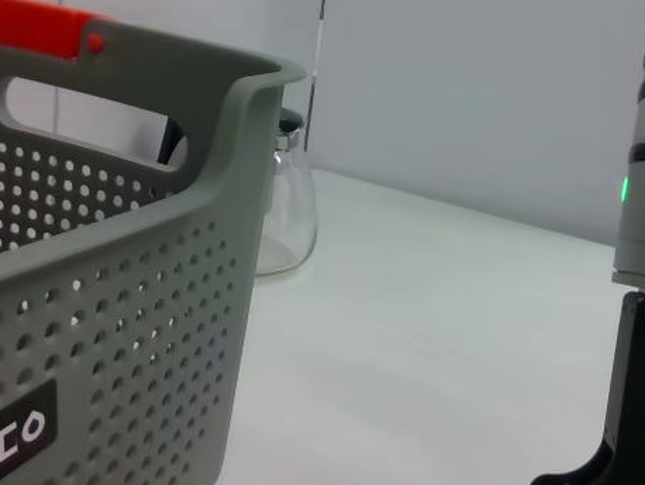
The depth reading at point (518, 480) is 422 mm.
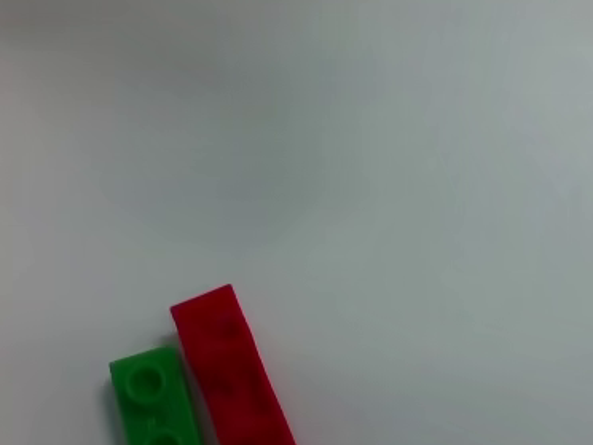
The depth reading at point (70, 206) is 235 mm.
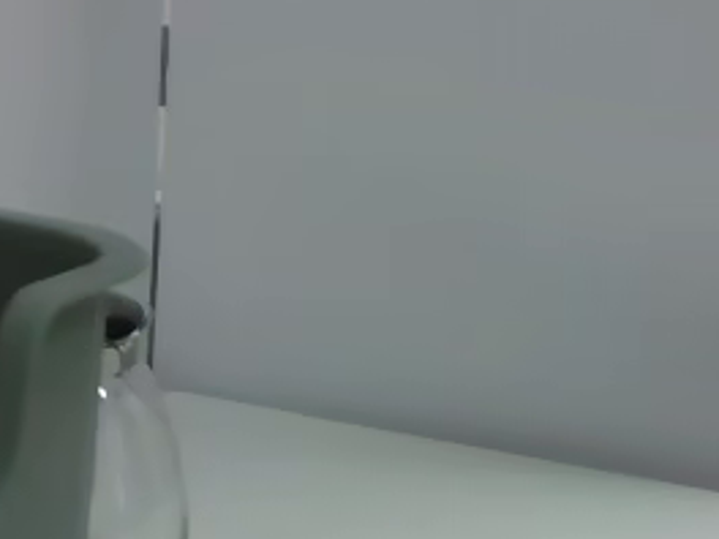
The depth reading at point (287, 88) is 882 mm.
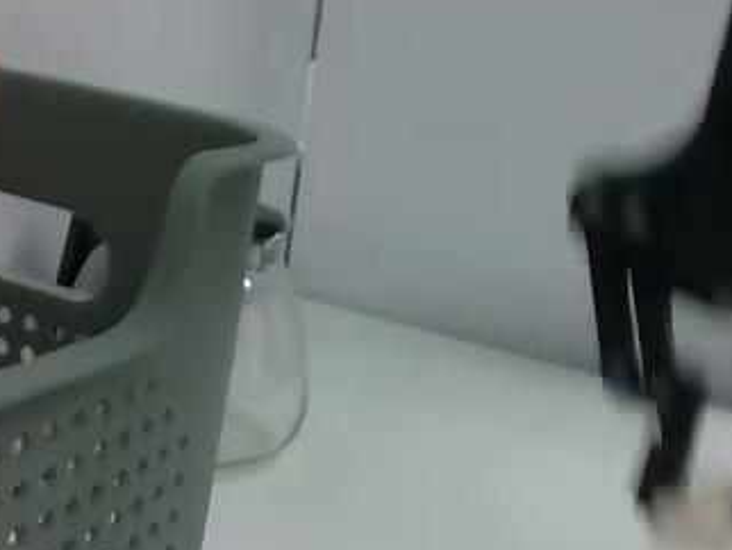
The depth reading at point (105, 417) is 295 mm.
